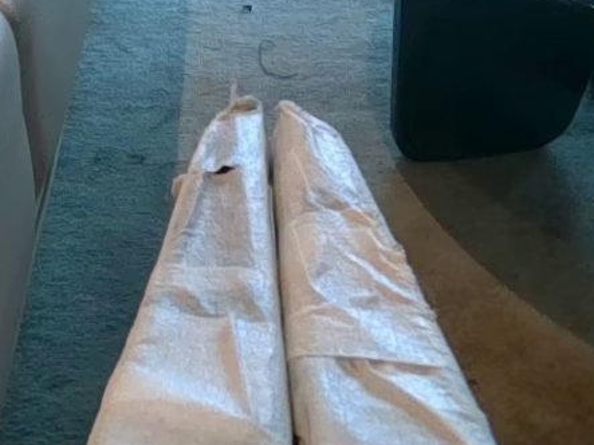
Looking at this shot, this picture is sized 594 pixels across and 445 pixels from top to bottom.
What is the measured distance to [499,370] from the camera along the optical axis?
98.3 centimetres

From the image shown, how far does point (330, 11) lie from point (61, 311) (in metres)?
0.729

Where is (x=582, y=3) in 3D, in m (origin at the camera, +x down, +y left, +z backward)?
(-0.162, -0.206, -0.664)

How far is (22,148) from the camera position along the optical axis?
70.0 centimetres

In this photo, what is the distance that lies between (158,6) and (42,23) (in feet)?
2.284

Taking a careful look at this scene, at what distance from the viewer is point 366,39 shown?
1396mm

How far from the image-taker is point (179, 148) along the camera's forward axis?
46.08 inches

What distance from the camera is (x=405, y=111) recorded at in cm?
114.6

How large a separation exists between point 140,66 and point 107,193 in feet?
0.913

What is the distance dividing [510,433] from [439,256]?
23.7 centimetres

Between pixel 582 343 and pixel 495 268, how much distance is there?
0.420 feet

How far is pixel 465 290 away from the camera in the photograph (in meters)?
1.058

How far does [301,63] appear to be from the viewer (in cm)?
133.7

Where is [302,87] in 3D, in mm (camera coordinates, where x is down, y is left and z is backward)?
(-196, -3, -1278)

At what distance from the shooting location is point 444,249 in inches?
43.26

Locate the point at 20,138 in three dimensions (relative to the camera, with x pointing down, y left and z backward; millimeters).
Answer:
(-69, 231, -699)

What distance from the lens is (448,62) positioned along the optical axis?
107.9 centimetres
